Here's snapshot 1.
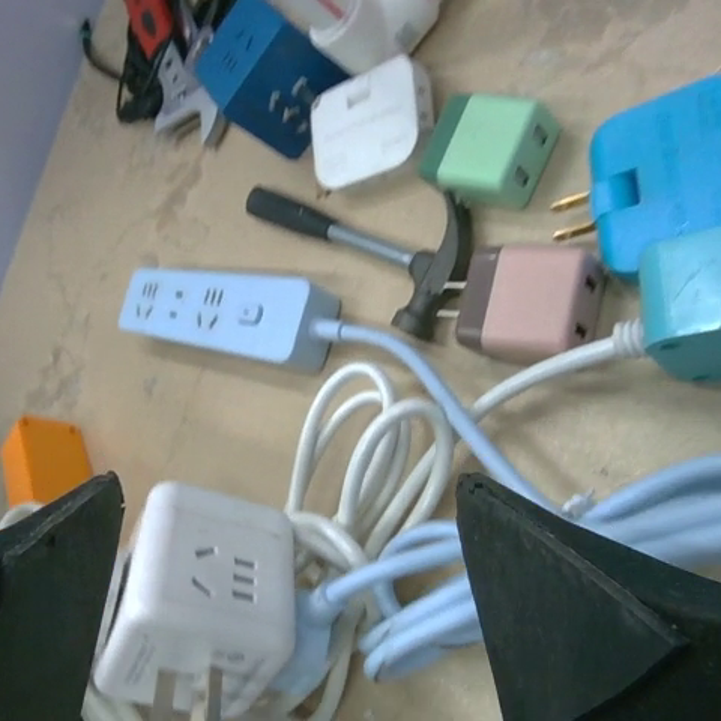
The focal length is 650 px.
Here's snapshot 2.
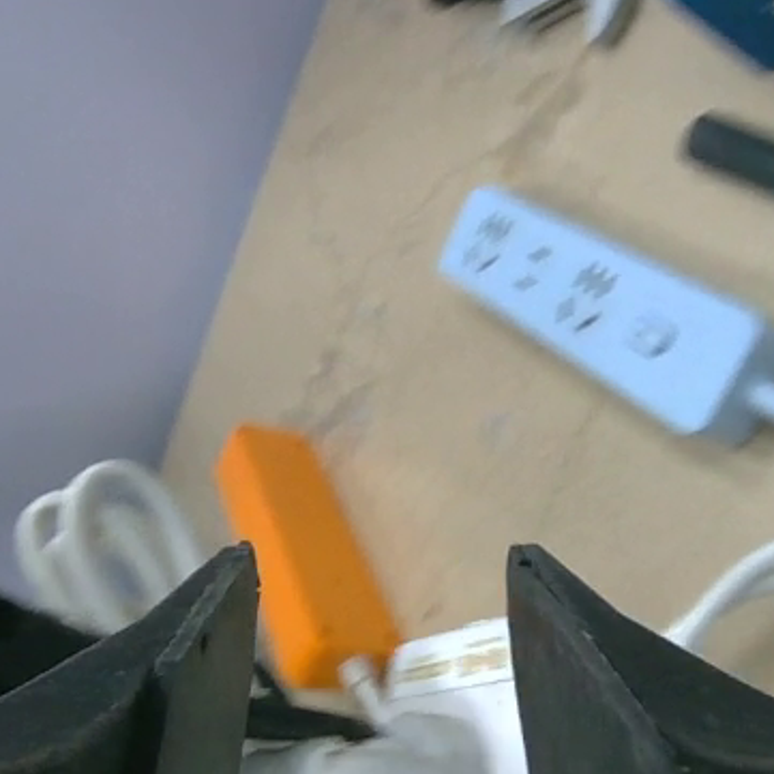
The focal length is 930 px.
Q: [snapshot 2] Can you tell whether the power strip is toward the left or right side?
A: Right.
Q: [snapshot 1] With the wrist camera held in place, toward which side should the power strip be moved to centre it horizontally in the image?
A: Right.
